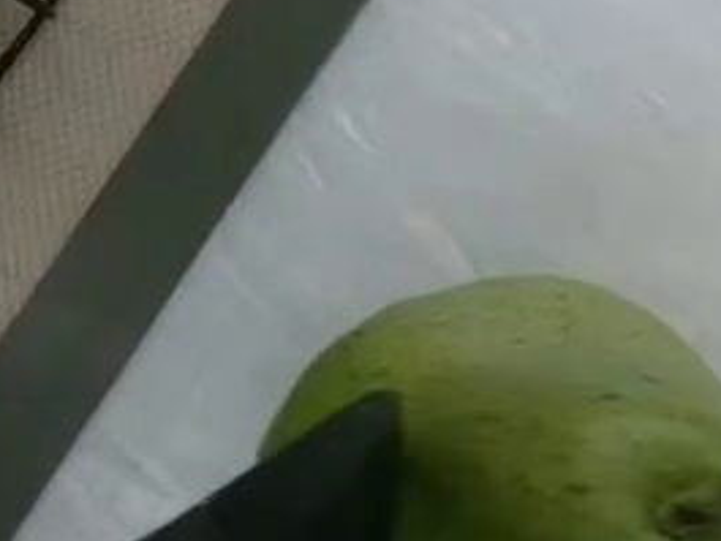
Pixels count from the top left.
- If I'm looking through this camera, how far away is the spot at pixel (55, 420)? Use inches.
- Approximately 7.8 in.
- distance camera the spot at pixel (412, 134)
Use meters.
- Approximately 0.191 m.
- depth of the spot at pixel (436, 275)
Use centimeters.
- Approximately 18.5 cm.
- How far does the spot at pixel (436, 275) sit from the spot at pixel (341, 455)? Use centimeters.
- Approximately 10.0 cm.
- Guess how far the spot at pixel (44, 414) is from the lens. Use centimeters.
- Approximately 19.8 cm.
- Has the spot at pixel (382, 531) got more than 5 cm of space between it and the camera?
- Yes.
